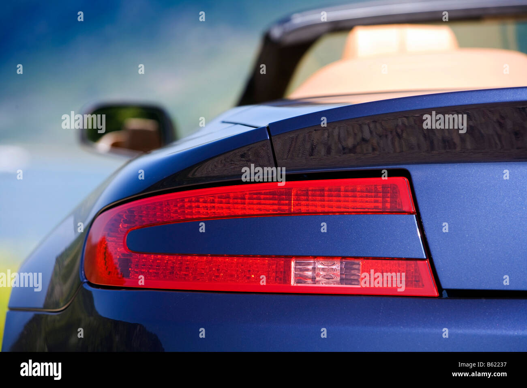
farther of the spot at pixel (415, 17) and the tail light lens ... spot at pixel (415, 17)
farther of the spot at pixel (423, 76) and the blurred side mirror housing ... blurred side mirror housing
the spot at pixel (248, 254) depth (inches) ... 35.8
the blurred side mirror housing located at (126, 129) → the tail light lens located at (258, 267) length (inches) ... 37.4
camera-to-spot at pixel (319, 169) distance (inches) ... 35.4
